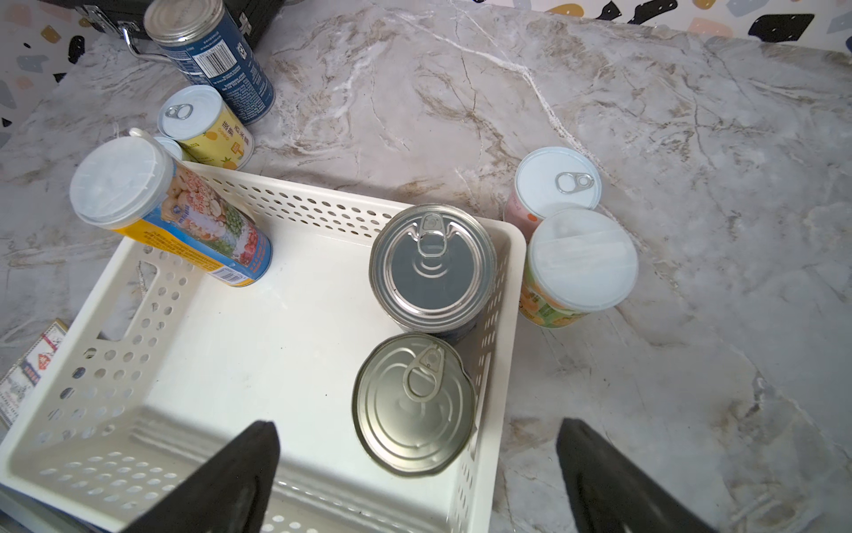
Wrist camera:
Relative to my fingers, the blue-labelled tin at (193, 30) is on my left.
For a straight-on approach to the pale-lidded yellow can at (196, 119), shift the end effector 0.252m to the left and 0.074m up.
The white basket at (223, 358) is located 0.290m from the end effector's fingertips.
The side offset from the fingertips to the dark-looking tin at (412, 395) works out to 0.005m to the left.
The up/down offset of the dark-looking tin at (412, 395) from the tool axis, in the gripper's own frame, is 0.055m down.
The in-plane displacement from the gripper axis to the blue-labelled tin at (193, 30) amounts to 0.235m to the left and 0.151m up.
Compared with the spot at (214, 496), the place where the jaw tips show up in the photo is higher.
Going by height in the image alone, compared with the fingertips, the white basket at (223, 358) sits higher.
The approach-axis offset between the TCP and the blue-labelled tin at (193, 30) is 0.309m.
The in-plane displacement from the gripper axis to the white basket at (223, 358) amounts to 0.200m to the left and 0.126m down.
